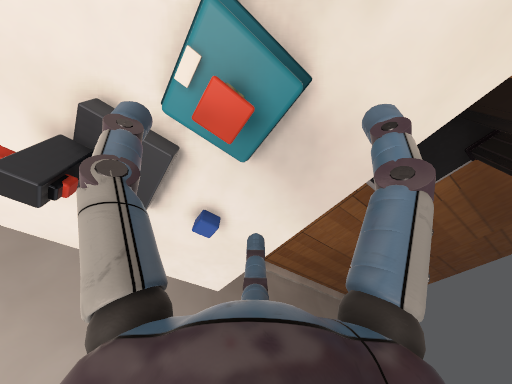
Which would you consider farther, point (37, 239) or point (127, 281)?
point (37, 239)

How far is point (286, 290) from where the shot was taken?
185.0cm

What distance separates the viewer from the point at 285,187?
39.6 centimetres

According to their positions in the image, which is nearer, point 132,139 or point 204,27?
point 132,139

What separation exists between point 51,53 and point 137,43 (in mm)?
124

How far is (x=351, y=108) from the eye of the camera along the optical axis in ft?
0.98

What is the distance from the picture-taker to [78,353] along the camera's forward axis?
0.82 meters

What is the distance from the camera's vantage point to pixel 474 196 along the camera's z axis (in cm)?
137.4

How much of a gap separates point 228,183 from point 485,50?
1.453 ft

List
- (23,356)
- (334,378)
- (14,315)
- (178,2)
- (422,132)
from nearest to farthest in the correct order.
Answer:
1. (334,378)
2. (178,2)
3. (422,132)
4. (23,356)
5. (14,315)

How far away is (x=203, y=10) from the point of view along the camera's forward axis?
170mm

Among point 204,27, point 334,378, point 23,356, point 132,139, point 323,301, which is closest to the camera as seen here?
point 334,378

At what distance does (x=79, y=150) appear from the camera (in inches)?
10.95

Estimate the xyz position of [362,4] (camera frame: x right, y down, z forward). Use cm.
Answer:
(13.2, -23.3, 22.4)

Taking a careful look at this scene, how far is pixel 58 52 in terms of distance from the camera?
0.25m

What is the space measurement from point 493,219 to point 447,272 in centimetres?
89.5

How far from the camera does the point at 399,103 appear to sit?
293mm

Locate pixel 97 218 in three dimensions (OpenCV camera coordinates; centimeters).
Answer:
(-4.7, 0.8, 5.4)

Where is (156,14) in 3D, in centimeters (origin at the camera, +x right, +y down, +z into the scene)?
(-12.6, -22.5, 22.8)

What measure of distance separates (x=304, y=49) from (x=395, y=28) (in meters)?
0.12

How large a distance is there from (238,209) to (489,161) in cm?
115.3

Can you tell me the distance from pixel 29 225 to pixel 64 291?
731 millimetres

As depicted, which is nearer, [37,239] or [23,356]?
[23,356]
